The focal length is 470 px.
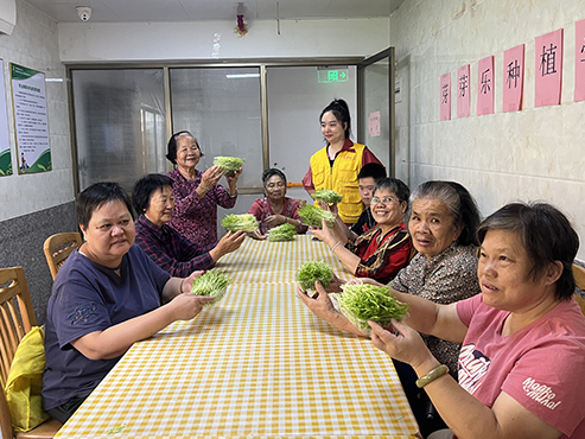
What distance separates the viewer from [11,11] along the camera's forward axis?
3.72 m

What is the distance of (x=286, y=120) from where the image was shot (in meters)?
5.73

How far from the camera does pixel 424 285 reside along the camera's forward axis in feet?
6.26

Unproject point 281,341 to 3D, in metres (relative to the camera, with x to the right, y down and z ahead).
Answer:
(-0.04, 0.42, 1.63)

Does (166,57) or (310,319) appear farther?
(166,57)

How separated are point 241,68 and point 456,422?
4888mm

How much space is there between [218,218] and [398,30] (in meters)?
2.87

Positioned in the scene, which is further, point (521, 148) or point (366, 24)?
point (366, 24)

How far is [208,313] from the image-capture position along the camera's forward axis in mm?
1931

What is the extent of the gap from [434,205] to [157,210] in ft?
4.83

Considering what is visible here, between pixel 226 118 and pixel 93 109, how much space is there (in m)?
1.50

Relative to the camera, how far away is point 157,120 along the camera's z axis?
5386 mm

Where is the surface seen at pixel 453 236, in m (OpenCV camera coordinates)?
(0.66, 0.07, 1.91)

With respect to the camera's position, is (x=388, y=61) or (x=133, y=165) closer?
(x=388, y=61)

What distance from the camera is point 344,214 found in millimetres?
4221

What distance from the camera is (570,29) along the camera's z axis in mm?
2019

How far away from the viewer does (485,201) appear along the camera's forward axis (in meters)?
2.88

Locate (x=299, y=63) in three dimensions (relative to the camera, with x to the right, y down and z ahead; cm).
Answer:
(8, -175, 521)

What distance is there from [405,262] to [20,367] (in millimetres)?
1658

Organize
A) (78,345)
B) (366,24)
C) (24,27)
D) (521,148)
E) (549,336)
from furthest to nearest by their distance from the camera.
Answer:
(366,24)
(24,27)
(521,148)
(78,345)
(549,336)

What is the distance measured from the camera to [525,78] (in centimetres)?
240

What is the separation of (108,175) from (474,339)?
16.1 ft

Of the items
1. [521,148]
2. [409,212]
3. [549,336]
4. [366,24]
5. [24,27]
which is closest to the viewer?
[549,336]
